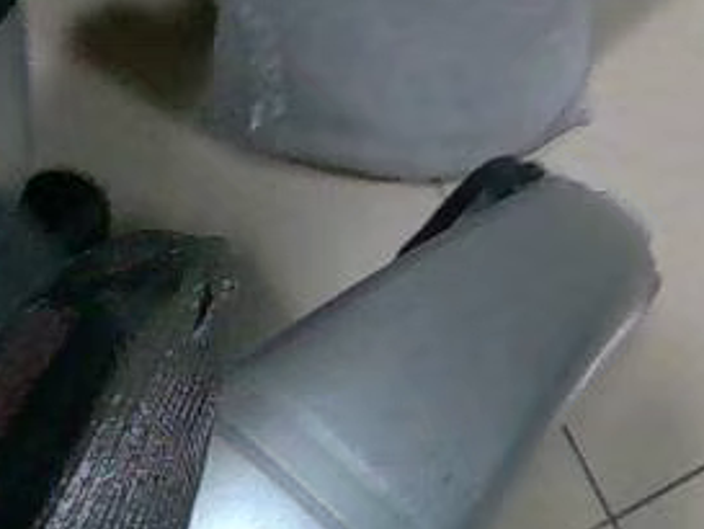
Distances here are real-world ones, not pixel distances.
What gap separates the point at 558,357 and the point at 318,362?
67mm

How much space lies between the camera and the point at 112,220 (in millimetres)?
739

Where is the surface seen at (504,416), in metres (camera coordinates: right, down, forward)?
(0.035, 0.035, 0.241)

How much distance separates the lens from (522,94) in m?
0.635

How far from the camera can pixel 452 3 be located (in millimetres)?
533

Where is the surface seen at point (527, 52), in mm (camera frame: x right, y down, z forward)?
(100, -122, 592)

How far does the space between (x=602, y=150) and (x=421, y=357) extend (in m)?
0.518

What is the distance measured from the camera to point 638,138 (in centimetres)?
72.4

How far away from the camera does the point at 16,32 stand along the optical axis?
561mm

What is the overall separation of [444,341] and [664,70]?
54.5cm

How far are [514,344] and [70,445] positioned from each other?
0.647 feet

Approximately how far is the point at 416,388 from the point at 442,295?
3.4 centimetres

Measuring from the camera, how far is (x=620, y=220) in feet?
1.114

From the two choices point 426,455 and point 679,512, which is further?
point 679,512

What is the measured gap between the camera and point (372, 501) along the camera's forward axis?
8.25 inches

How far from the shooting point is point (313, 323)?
0.249 metres

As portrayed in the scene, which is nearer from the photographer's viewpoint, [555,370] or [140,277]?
[140,277]

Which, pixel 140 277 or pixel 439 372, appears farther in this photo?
pixel 439 372

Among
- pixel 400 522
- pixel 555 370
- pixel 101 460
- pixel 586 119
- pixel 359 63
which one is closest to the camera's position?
pixel 101 460

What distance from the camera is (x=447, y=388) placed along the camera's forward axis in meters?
0.239

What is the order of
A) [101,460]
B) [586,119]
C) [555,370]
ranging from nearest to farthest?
[101,460], [555,370], [586,119]

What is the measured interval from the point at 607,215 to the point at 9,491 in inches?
11.37

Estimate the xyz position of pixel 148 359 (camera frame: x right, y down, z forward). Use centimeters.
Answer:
(-1.5, 0.7, 8.3)
